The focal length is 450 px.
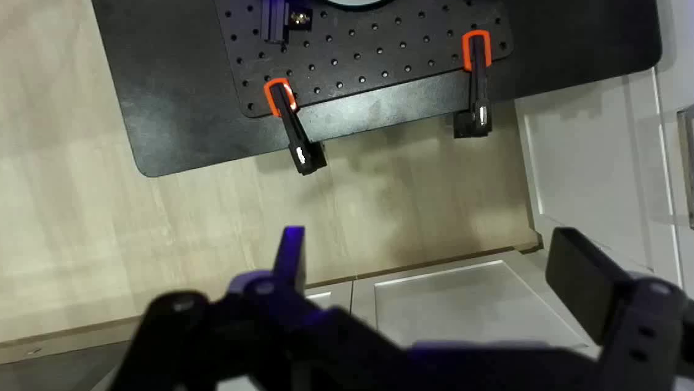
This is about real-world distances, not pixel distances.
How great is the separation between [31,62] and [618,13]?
1.442m

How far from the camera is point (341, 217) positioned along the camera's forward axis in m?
1.280

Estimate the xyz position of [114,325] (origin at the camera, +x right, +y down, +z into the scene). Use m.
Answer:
(-0.677, 0.379, 1.307)

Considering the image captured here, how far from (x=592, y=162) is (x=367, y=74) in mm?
516

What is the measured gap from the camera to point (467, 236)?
125.4 centimetres

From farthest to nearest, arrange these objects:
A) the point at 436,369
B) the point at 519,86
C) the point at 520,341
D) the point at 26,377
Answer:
the point at 26,377 → the point at 520,341 → the point at 519,86 → the point at 436,369

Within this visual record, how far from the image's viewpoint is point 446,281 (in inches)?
42.75

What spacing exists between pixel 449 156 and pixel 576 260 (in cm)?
112.1

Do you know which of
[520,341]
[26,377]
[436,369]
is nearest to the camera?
[436,369]

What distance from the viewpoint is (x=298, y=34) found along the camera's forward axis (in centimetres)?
48.9

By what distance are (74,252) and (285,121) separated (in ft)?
3.846

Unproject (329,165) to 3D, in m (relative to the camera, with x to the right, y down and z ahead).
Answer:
(-0.049, -0.084, 1.267)

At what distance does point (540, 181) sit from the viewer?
1096 millimetres

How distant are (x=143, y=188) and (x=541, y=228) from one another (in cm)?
110.3

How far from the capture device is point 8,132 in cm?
131.0

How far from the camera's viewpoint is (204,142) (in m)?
0.519

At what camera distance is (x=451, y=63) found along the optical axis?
481 millimetres

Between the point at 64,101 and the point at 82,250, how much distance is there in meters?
0.440

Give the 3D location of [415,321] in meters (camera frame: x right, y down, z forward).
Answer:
(0.137, 0.253, 0.909)

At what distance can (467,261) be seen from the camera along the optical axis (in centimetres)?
120.0

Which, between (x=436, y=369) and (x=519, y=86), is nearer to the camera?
(x=436, y=369)

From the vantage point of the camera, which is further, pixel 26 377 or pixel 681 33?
pixel 26 377

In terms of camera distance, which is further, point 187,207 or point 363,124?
point 187,207
